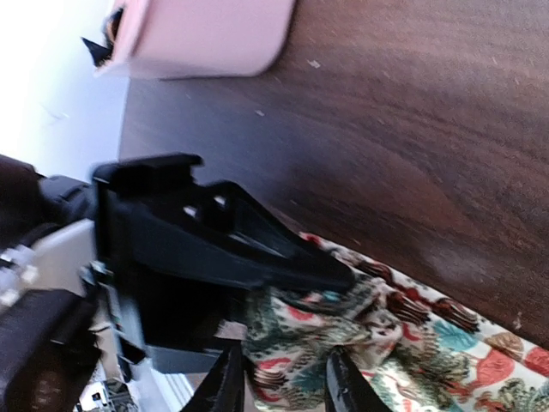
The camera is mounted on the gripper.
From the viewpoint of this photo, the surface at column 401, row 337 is 94 mm away.
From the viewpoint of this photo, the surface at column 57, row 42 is 418 mm away.
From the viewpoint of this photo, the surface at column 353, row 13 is 114 mm away.
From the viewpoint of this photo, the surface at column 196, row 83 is 241 mm away.
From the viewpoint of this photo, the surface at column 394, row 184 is 105 mm away.
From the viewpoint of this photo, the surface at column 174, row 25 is 104 mm away.
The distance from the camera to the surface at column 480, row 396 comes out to 67 mm.
